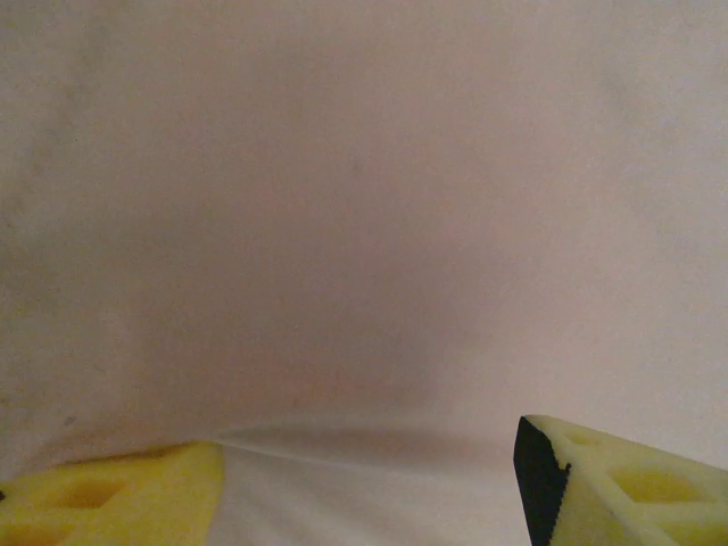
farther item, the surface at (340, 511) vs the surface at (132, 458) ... The surface at (340, 511).
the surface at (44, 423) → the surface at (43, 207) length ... 4 centimeters.
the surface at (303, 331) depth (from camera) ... 9 centimeters.
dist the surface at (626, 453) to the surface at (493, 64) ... 7 centimeters.
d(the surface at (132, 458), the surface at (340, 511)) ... 5 centimeters.
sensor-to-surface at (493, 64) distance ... 9 centimeters.
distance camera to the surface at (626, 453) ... 7 centimeters.
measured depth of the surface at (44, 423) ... 8 centimeters.
